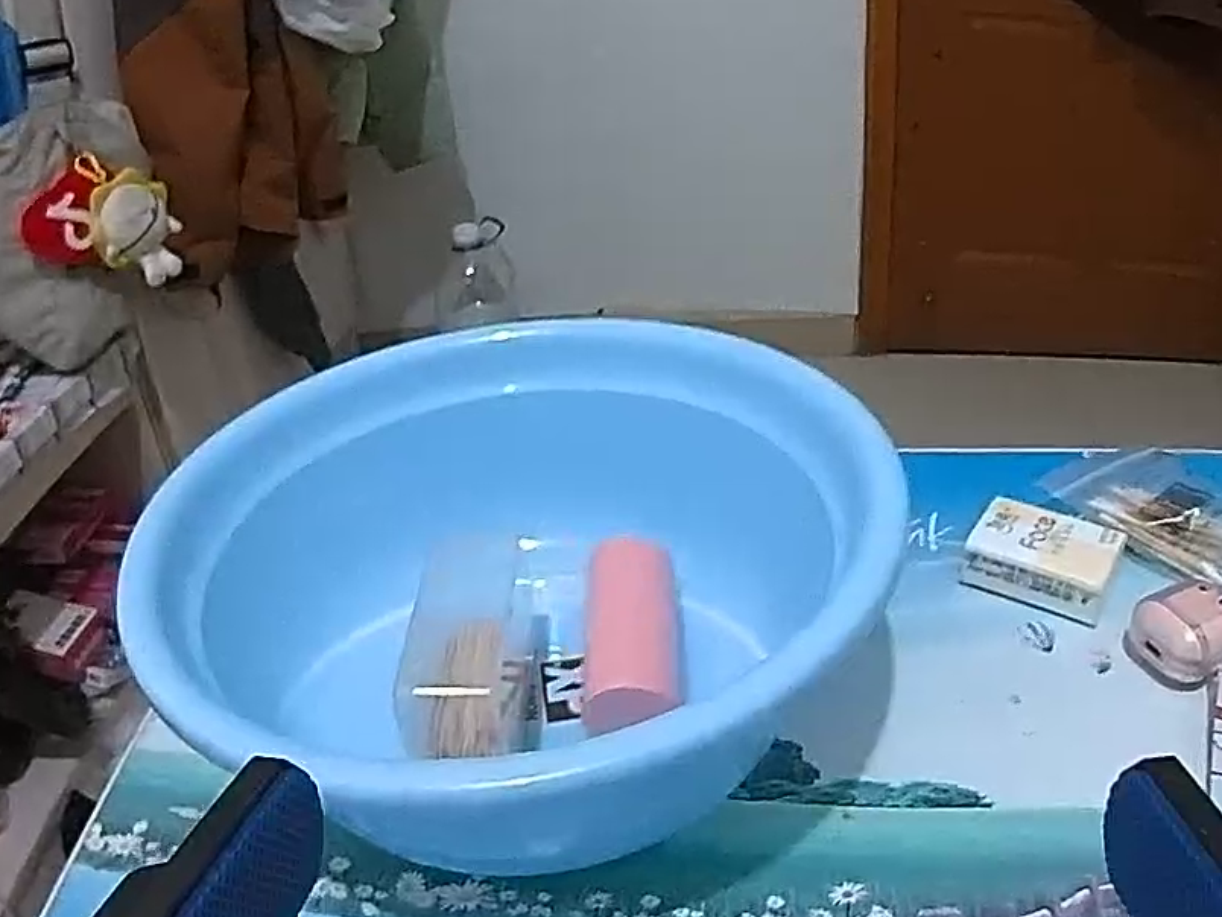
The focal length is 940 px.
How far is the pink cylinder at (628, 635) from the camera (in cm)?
33.3
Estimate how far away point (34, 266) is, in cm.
82.4
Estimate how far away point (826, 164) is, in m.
1.600
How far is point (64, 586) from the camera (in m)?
1.007
